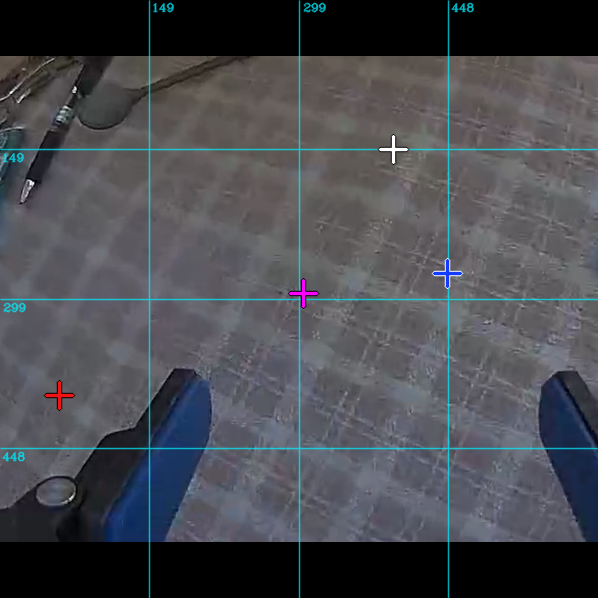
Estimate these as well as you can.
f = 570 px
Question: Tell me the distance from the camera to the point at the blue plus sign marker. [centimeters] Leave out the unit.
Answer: 26.4

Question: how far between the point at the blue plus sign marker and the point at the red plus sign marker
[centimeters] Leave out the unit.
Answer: 22.3

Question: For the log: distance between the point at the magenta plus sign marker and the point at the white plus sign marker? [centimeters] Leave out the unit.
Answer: 9.4

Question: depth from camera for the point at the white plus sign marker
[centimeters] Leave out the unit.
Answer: 29.7

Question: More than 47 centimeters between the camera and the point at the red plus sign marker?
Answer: No.

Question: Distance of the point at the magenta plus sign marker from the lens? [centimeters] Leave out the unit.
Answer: 28.2

